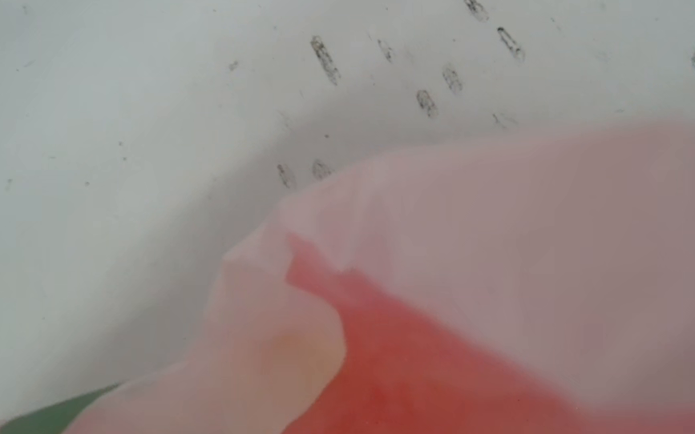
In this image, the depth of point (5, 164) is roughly 0.222 m.
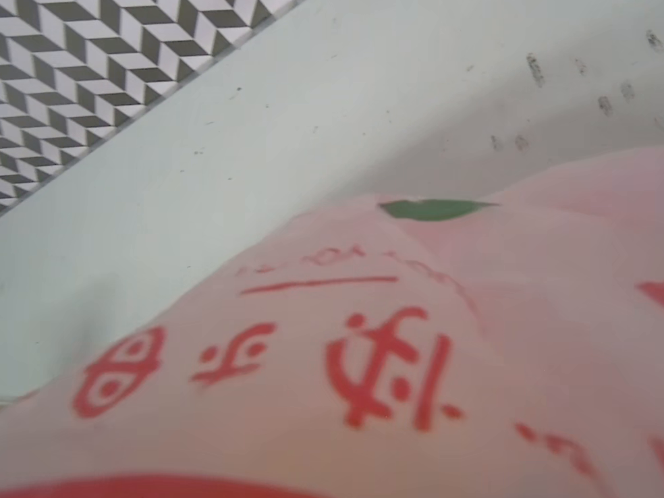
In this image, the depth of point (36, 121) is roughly 0.451 m.
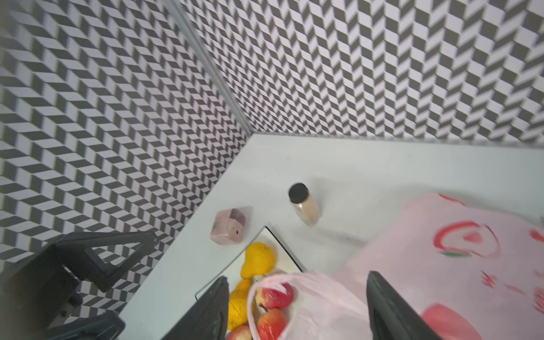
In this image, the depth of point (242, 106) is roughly 0.705 m.
